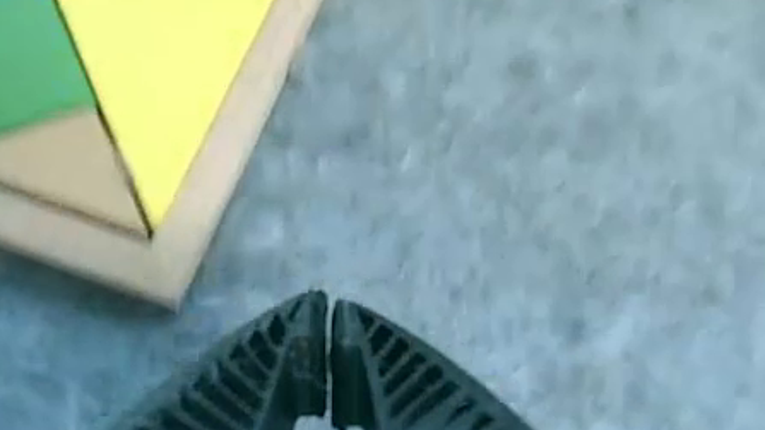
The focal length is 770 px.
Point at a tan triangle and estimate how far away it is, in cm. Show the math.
Position in the image: (60, 160)
Endpoints: (41, 198), (71, 114)
Apparent span = √((71 − 41)² + (198 − 114)²) = 89 px
True span ≈ 2.0 cm
Depth = focal length × true span / apparent span = 770 × 2.0 / 89 = 17.3 cm
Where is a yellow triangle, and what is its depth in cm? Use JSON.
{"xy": [166, 24], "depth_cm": 18.9}
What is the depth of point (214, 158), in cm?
17.7
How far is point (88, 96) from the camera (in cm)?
17.7
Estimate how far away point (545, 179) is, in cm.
19.7
